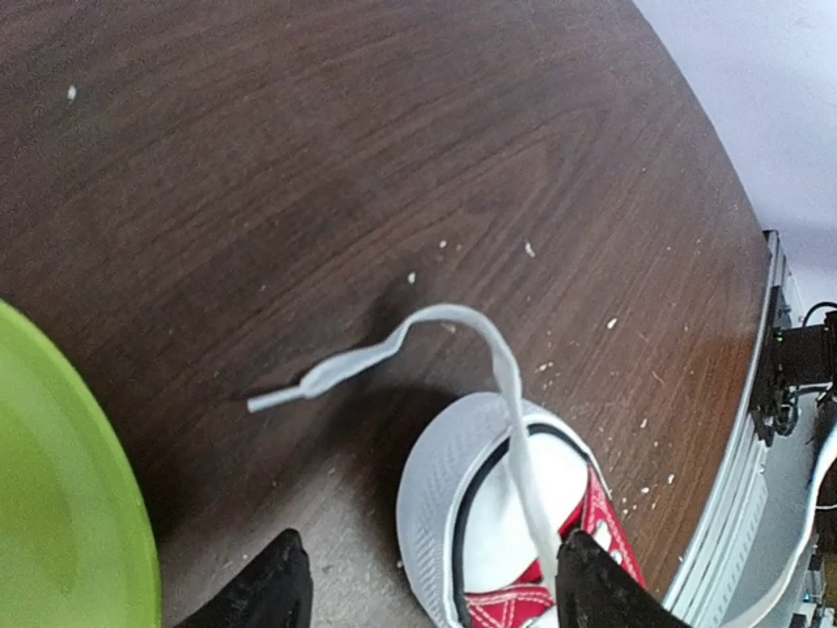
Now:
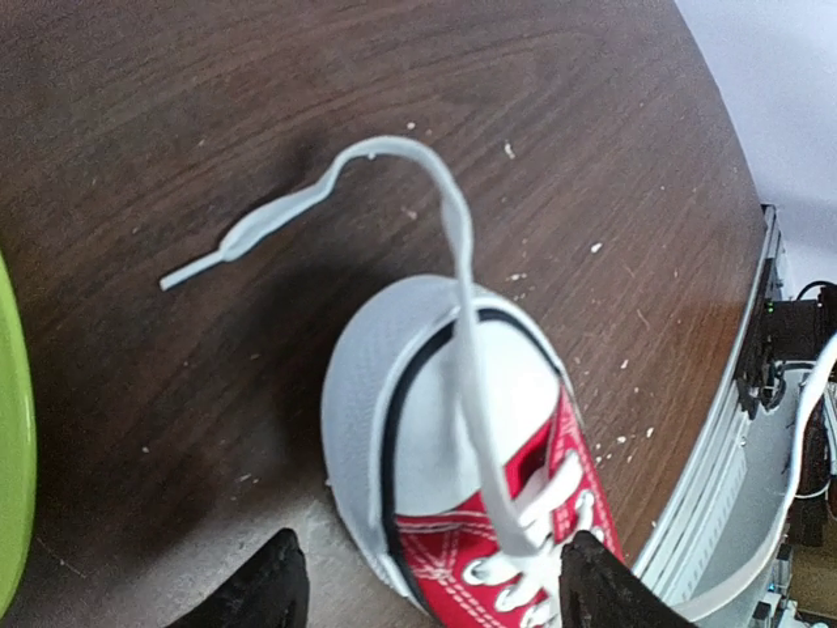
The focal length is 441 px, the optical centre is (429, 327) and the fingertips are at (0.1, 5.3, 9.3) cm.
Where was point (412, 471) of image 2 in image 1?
[477, 559]
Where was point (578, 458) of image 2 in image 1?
[607, 526]
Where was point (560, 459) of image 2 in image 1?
[592, 531]
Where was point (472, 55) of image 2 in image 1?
[490, 159]
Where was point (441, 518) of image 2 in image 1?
[501, 592]
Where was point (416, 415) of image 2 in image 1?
[479, 518]
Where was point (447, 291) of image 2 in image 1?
[498, 411]
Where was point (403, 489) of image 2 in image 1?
[470, 573]
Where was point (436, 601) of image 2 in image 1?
out of view
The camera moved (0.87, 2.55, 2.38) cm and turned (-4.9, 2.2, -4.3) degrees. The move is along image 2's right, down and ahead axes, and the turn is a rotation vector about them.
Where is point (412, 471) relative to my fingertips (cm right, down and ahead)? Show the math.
Match in image 1: (477, 559)
Lens distortion: too large to triangulate
Depth by eye ≈ 10.0 cm
Right of the camera = (x - centre x) × depth / focal length = (412 - 429) × 10.0 / 441 = -0.4 cm
Down from the camera = (y - centre y) × depth / focal length = (471 - 327) × 10.0 / 441 = 3.3 cm
From the fingertips = (right, down, depth) - fingertips = (-0.4, 3.3, 10.0) - (0.1, 5.3, 9.3) = (-0.5, -2.0, 0.7) cm
If I closed now, would that point be between the fingertips? maybe
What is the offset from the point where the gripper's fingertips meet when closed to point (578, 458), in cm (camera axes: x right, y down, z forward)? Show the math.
Match in image 1: (607, 526)
Lens distortion: too large to triangulate
Depth by eye ≈ 13.2 cm
Right of the camera ≈ 4.8 cm
Down from the camera ≈ 4.2 cm
From the fingertips = (right, down, depth) - fingertips = (4.8, 4.2, 13.2) - (0.1, 5.3, 9.3) = (4.7, -1.1, 3.9) cm
If I closed now, would that point be between the fingertips? no
